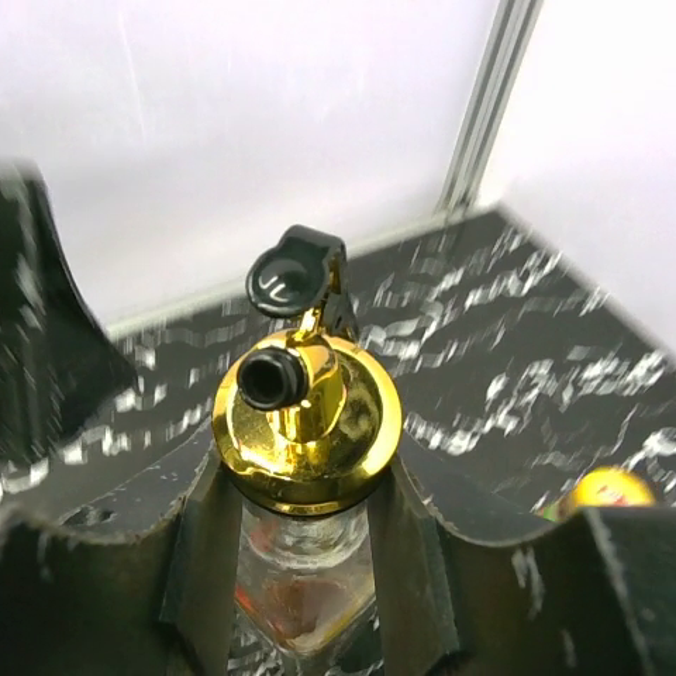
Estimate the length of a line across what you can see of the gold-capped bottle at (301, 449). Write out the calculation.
Real size ≈ 3.4 cm
Opposite edges: (215, 436), (387, 463)
Apparent size = sqrt((387 - 215)^2 + (463 - 436)^2) = 174 px
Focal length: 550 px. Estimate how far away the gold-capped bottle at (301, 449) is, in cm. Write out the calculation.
Depth = focal length * real size / apparent size = 550 * 3.4 / 174 = 10.7 cm
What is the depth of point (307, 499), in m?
0.11
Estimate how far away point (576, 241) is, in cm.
61.8
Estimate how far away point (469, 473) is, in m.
0.47
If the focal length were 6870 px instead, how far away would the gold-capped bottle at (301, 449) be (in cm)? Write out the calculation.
Depth = focal length * real size / apparent size = 6870 * 3.4 / 174 = 134.2 cm
